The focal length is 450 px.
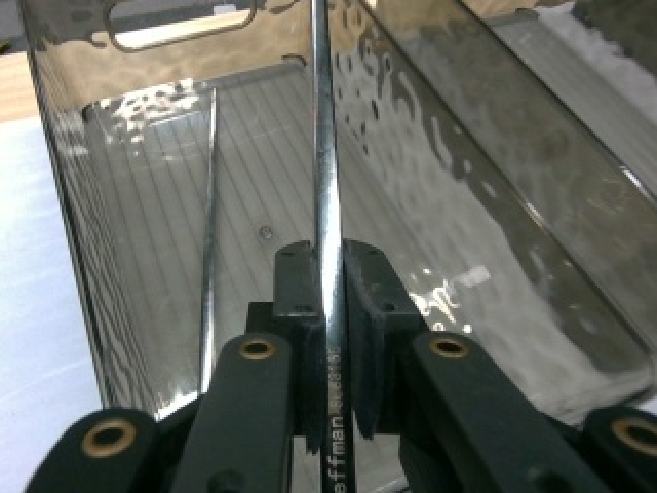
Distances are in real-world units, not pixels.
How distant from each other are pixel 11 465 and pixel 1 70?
0.262 meters

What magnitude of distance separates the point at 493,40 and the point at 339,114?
9.5 cm

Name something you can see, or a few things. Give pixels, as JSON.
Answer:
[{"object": "rod", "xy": [323, 155]}]

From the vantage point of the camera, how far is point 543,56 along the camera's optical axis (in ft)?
1.115

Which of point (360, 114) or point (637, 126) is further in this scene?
point (637, 126)

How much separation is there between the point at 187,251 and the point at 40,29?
139 millimetres

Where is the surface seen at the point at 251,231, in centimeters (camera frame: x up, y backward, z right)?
(0.8, -23.2, -4.1)

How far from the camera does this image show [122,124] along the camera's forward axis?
258 millimetres

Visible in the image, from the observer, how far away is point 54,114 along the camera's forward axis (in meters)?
0.173

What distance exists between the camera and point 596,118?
0.311 m

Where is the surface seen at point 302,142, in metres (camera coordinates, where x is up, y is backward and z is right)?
(0.062, -0.266, -0.016)

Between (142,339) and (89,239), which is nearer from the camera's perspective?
(89,239)

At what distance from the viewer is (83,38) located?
0.782ft

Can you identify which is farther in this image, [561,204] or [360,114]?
[360,114]

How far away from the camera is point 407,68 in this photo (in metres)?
0.203

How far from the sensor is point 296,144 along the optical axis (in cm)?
26.5

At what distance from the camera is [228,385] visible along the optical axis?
0.063 m

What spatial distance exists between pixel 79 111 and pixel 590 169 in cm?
26.9
